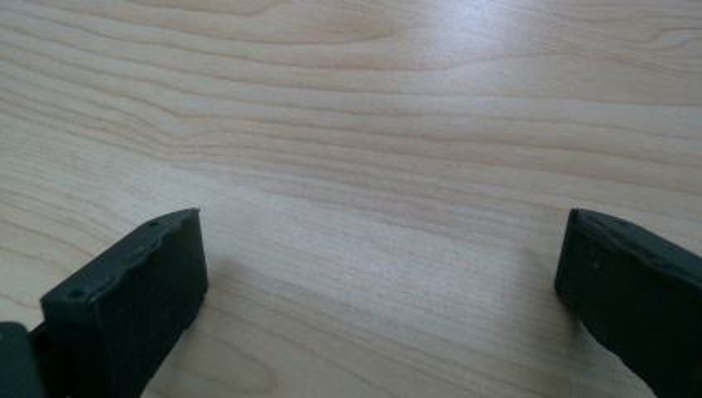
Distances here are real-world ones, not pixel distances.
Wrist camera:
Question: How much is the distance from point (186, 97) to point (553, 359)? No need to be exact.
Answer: 5 inches.

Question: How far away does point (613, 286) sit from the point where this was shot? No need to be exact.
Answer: 3 inches.

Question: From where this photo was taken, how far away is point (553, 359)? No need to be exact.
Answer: 3 inches.

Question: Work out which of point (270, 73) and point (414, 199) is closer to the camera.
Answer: Point (414, 199).

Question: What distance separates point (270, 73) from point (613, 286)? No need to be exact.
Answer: 5 inches.

